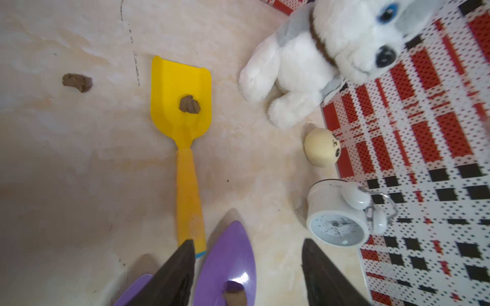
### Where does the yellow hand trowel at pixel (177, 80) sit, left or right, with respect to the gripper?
left

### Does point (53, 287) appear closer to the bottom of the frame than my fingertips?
yes

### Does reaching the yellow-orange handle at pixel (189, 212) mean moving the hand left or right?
left

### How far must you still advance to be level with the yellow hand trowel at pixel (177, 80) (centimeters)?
16.0 cm

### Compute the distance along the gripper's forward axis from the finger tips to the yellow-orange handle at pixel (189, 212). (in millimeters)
63 mm

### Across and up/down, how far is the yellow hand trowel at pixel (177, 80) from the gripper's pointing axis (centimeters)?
left: 8.4 cm, up: 6.6 cm

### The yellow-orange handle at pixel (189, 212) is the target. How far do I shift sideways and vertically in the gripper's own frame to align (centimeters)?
left: 5.6 cm, down: 3.7 cm

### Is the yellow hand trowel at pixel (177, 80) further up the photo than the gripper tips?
yes

